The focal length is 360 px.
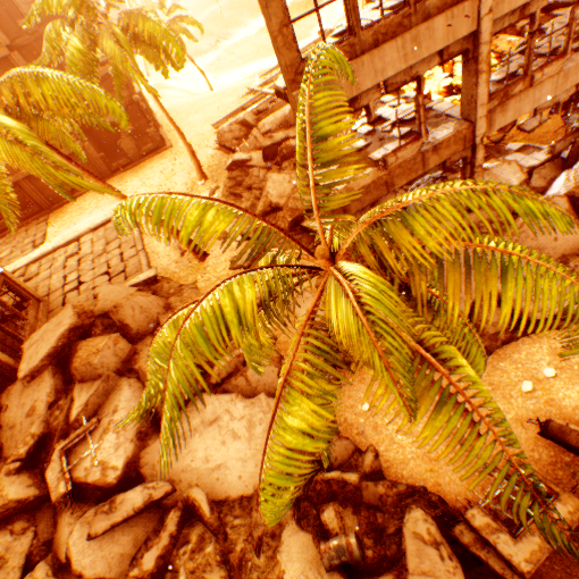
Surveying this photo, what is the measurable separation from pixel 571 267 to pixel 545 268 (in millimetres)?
8174

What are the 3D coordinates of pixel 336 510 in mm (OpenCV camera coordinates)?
(1100, 5100, 8589)

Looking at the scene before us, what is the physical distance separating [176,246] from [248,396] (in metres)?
10.0

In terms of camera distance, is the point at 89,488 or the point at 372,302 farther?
the point at 89,488

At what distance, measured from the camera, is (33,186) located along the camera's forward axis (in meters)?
26.7

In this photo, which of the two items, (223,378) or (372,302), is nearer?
(372,302)

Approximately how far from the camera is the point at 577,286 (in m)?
4.33

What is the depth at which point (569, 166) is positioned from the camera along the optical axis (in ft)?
40.2

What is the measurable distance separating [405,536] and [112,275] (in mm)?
16593

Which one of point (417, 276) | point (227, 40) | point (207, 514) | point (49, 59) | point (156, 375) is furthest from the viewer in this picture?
point (227, 40)

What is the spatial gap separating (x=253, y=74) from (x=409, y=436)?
1657 inches

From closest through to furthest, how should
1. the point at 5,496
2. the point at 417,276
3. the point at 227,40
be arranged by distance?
1. the point at 417,276
2. the point at 5,496
3. the point at 227,40

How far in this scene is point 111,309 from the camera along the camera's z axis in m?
13.0

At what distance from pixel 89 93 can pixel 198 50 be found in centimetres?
5356

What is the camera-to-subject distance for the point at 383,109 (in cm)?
1215

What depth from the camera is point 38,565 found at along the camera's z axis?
850cm

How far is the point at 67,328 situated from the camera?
41.0 ft

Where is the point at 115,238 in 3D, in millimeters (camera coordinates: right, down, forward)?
(-9789, -2882, 20572)

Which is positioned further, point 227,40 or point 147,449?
point 227,40

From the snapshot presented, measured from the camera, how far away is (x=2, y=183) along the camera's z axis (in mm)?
13372

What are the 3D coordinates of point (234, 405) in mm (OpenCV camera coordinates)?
(-1594, 3366, 10746)

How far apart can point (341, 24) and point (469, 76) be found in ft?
12.4

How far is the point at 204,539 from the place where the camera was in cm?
851
